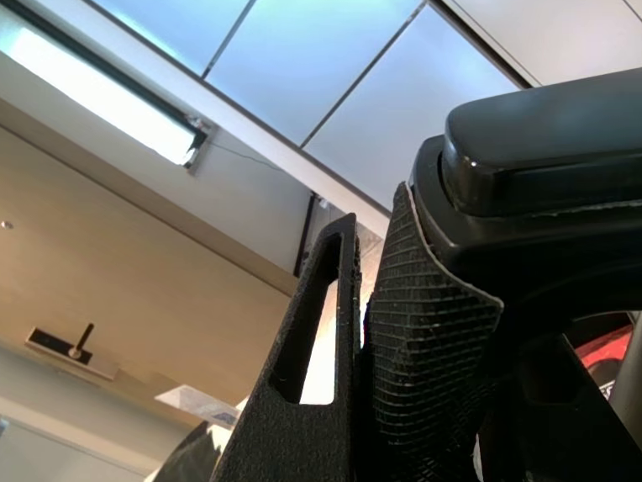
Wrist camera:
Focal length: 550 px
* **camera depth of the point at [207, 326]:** 2.84 m.
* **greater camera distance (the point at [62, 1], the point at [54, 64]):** The point at [54, 64].
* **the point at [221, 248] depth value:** 3.24 m.
